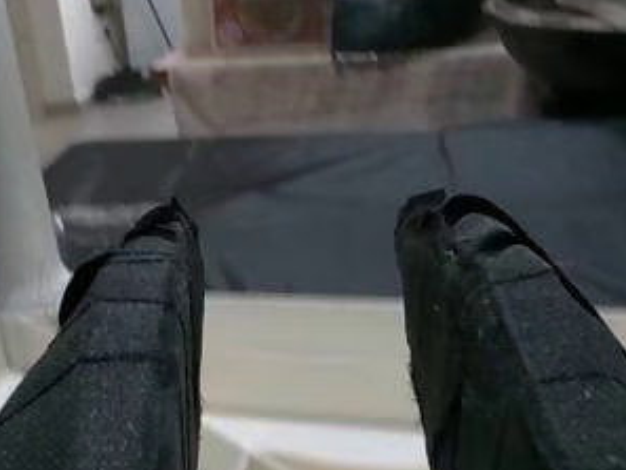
### what depth is point (612,243) at
Answer in inches.
22.4 inches

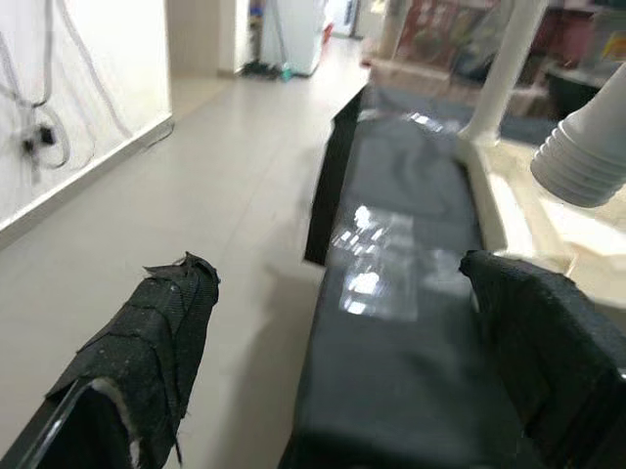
### what depth is point (382,254) at
Answer in inches.
13.5 inches

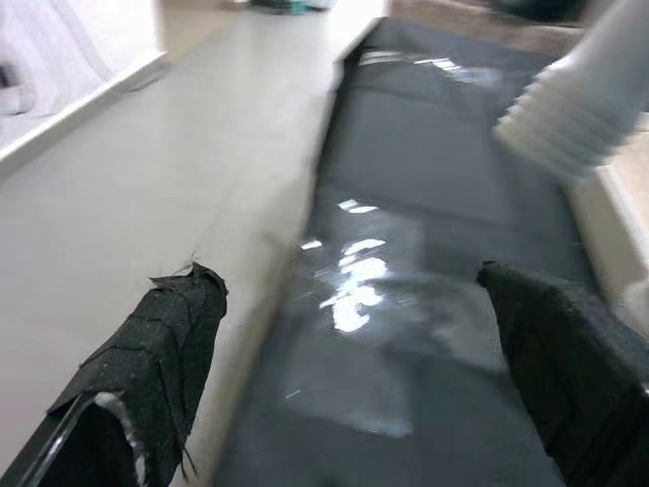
### what depth is point (576,50) at
Answer in inches.
6.9 inches

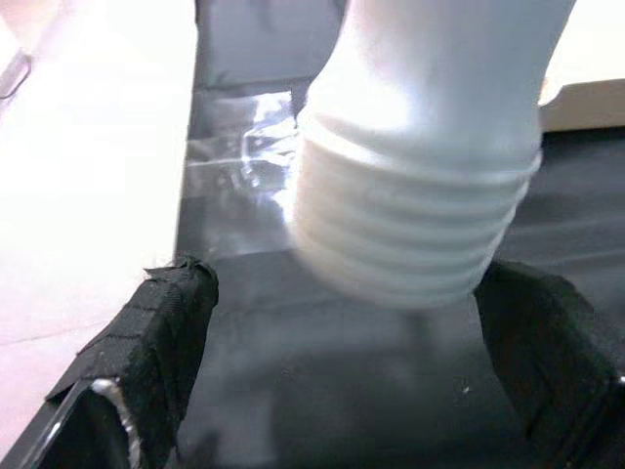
### what depth is point (312,221) at
Answer in inches.
3.1 inches

